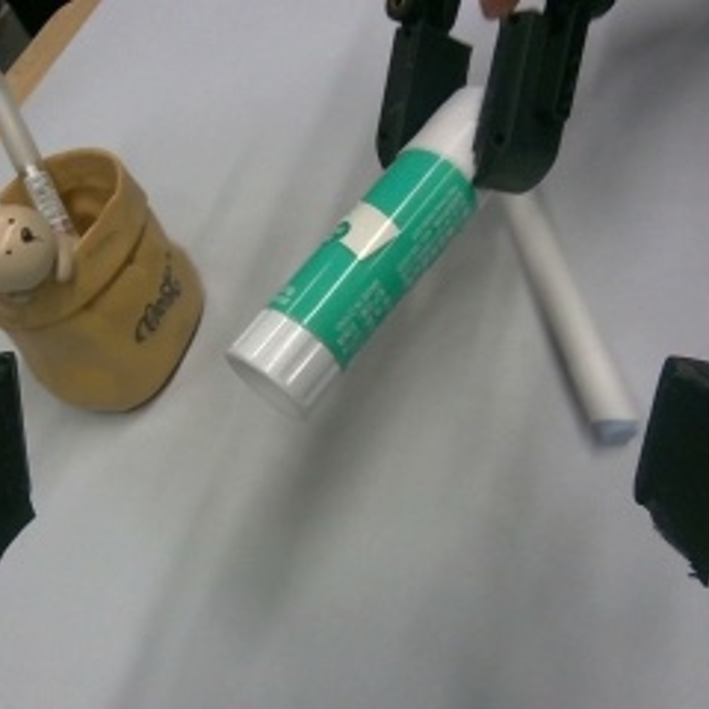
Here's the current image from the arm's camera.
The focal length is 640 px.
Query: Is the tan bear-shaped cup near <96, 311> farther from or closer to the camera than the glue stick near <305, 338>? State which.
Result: Farther
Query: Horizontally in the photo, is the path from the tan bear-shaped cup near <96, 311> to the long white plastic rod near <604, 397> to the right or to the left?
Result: Right
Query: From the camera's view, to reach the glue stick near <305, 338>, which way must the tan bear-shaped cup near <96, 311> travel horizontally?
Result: Right
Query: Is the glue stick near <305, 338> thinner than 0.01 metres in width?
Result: No
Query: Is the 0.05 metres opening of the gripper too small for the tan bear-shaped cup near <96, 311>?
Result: Yes
